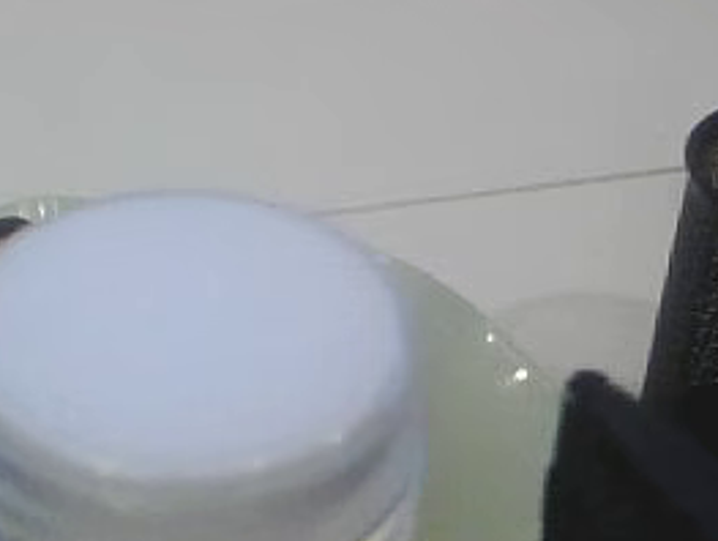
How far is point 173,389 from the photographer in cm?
9.9

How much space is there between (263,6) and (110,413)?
567 mm

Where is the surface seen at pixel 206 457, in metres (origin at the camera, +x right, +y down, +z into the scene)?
(-0.011, 0.013, 0.095)

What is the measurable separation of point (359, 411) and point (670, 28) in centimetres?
58.3

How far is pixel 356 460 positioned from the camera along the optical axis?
0.10 m

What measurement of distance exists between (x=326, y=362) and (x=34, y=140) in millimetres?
446

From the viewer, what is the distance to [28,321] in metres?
0.10

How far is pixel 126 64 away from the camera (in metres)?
0.59

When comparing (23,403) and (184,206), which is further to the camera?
(184,206)

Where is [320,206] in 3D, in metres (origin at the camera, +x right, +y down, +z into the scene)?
(-0.014, -0.024, 0.501)

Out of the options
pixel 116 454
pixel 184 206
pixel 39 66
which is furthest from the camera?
pixel 39 66

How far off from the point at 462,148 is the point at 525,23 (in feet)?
0.43

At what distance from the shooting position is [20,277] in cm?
10.8

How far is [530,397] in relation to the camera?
13.28 inches

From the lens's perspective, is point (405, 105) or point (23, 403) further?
point (405, 105)

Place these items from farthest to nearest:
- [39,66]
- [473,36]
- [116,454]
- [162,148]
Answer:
[473,36] → [39,66] → [162,148] → [116,454]

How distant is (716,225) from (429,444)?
0.09 m

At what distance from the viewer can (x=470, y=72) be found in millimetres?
602

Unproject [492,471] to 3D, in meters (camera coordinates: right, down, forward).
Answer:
(0.031, 0.047, 0.336)

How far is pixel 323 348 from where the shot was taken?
0.343 feet

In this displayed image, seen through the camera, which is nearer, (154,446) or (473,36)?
(154,446)

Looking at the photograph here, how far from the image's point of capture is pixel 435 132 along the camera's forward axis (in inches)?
21.80

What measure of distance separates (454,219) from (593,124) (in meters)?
0.10
